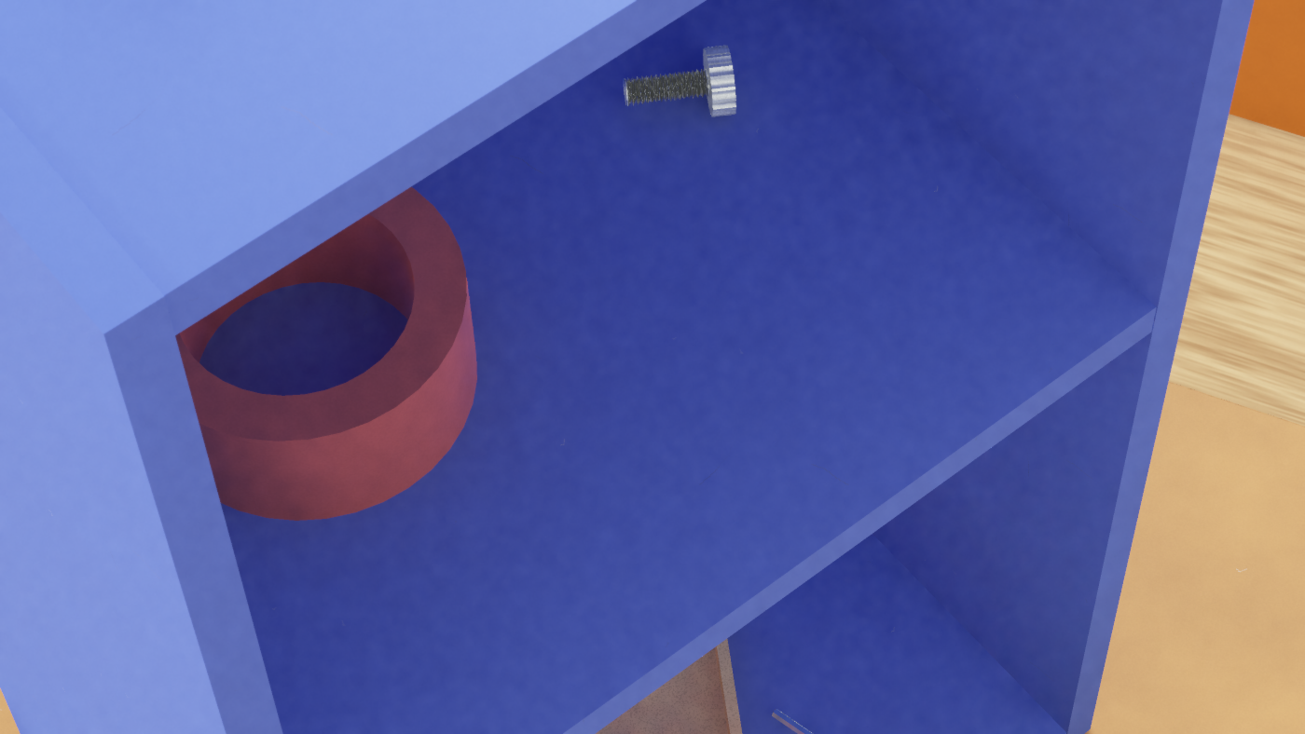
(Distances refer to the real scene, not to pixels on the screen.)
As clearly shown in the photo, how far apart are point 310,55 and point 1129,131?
0.369 m

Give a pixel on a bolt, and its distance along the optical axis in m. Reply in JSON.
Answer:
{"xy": [692, 84], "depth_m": 1.046}

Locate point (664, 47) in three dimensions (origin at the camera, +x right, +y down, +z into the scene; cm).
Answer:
(0.4, -11.3, 107.4)

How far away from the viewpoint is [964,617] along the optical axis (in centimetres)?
129.5

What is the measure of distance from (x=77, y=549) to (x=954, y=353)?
12.54 inches

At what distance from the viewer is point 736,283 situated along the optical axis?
3.339ft

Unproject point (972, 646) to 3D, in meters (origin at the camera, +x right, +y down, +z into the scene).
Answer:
(0.136, 0.119, 1.297)

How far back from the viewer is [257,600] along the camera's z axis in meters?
0.955

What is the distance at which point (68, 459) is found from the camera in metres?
0.749

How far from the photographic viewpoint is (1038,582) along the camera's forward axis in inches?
47.70

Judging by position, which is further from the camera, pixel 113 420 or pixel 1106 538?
pixel 1106 538

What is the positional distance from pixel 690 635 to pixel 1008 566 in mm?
312

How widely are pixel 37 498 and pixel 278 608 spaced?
145mm

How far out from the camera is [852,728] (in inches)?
50.26

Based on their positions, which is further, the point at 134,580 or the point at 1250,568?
the point at 1250,568

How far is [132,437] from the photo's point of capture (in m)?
0.665

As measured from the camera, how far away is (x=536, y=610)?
951 mm

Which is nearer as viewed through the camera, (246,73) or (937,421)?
(246,73)
